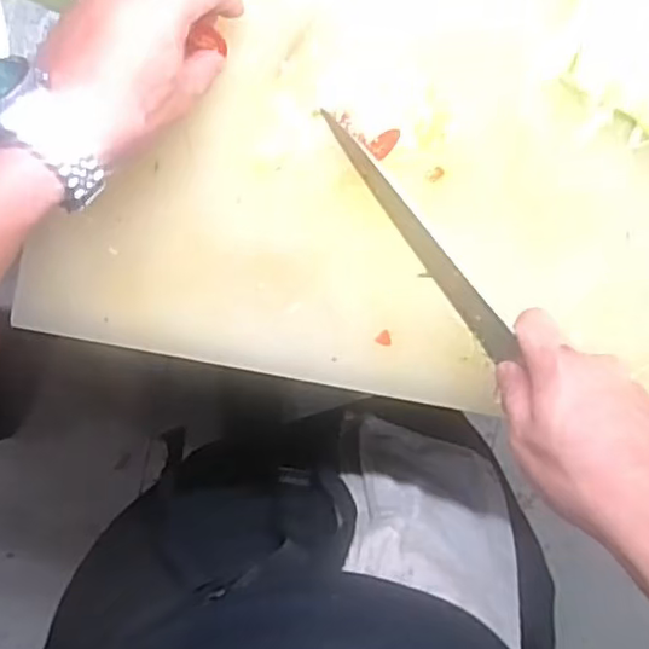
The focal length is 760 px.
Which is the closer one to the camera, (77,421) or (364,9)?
(364,9)

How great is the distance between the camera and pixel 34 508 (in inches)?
53.87

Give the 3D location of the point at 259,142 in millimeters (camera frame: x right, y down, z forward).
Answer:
(-39, -108, 451)

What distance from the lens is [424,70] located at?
1.483 feet

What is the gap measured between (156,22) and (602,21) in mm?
262

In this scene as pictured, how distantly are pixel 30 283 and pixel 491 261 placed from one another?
27.6 cm

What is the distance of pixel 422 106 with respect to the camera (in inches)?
17.88

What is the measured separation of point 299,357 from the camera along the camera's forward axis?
0.461m

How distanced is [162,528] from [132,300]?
0.173 meters

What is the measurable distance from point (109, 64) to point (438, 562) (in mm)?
350

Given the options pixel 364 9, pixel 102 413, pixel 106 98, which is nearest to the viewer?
pixel 106 98

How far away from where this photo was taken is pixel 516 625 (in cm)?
52.9

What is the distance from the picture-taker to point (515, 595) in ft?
1.844

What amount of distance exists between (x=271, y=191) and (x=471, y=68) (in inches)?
5.49

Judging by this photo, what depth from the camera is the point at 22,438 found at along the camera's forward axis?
136.2 cm

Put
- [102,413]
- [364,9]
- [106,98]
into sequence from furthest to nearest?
[102,413] > [364,9] > [106,98]

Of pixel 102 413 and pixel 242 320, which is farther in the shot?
pixel 102 413

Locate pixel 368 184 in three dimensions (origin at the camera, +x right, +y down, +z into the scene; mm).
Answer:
(26, -83, 454)

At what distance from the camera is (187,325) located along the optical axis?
1.497 feet

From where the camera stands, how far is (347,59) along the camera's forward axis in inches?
17.71

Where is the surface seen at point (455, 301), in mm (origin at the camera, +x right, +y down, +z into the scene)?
(76, -14, 448)

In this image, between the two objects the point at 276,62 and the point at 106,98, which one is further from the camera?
the point at 276,62

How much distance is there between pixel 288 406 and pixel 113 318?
35.78 inches
